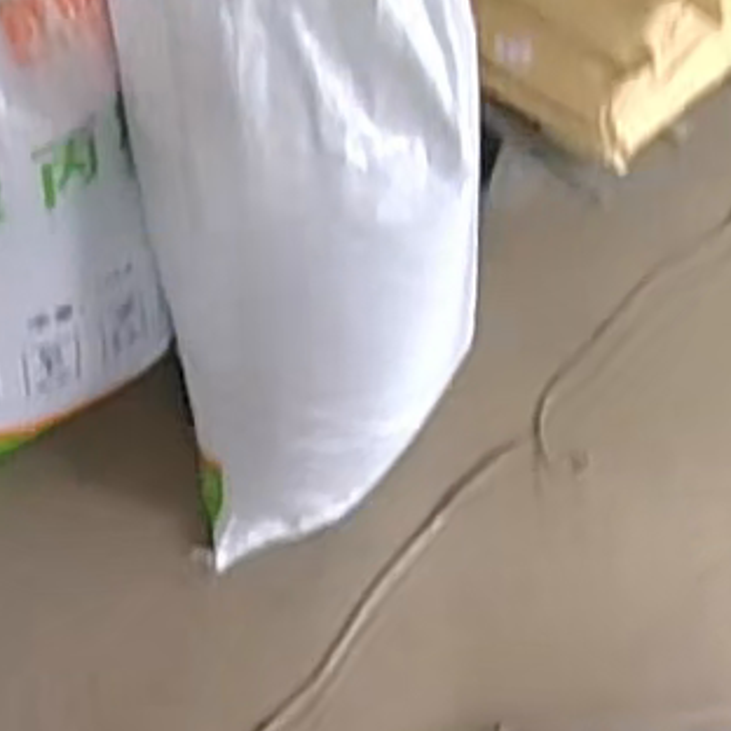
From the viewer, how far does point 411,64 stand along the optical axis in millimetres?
1156

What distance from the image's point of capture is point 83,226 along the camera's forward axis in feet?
4.31

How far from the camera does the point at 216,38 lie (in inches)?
43.49

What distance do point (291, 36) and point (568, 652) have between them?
0.83m

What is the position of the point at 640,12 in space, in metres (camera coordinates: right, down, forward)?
(0.339, -0.434, 1.655)

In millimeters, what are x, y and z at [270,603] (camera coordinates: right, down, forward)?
(-108, 264, 1546)

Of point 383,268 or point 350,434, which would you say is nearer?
point 383,268

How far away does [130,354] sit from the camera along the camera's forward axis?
1.50 metres

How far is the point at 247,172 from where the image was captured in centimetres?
120.4

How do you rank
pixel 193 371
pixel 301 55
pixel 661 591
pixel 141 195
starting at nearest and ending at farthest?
pixel 301 55 → pixel 141 195 → pixel 193 371 → pixel 661 591

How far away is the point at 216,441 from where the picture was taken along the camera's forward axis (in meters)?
1.50

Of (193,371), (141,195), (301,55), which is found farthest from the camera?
(193,371)

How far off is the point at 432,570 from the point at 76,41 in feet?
2.31

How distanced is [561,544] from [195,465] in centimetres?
44.3

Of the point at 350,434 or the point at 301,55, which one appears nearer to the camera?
the point at 301,55

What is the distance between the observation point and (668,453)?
168.9 centimetres

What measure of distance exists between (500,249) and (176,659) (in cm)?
70.7

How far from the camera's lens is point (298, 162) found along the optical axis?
3.934 feet

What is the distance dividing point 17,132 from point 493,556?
729 mm

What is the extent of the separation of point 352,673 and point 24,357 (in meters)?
0.48

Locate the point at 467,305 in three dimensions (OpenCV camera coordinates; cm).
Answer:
(11.2, -6.7, 150.6)

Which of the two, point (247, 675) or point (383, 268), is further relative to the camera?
point (247, 675)

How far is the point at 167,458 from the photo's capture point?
5.105 feet
